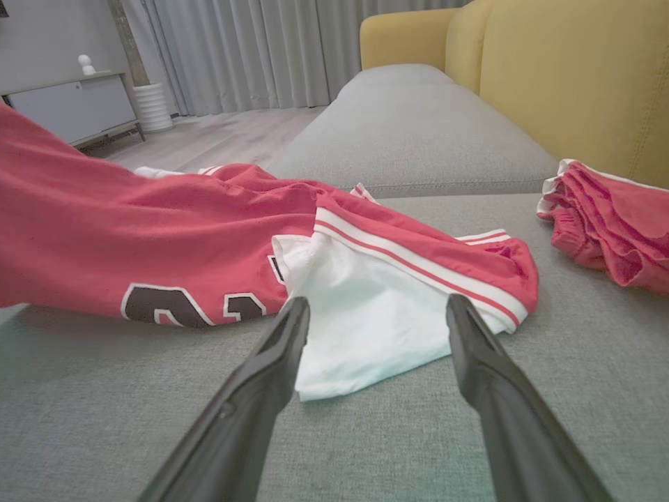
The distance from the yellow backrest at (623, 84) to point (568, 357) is 0.48 meters.
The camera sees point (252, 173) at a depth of 0.29 meters.
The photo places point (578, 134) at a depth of 0.55 meters.
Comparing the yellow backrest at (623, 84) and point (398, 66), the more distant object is point (398, 66).
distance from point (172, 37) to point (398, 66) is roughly 2.41 meters
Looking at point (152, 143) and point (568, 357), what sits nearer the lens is point (568, 357).
